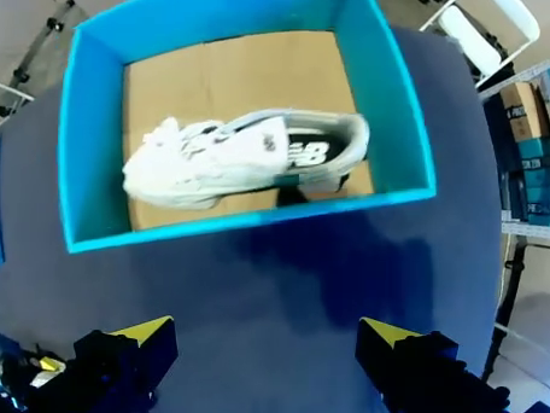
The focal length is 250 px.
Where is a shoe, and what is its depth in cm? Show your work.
Position in the image: (191, 167)
Edge pixels: (243, 116), (249, 191)
Size in pixels = √((249 - 243)² + (191 - 116)²) = 75 px
True size ≈ 7.7 cm
Depth = focal length × true size / size in pixels = 250 × 7.7 / 75 = 25.7 cm
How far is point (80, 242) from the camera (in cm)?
21.4
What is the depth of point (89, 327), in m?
0.351
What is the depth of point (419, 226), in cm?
34.9
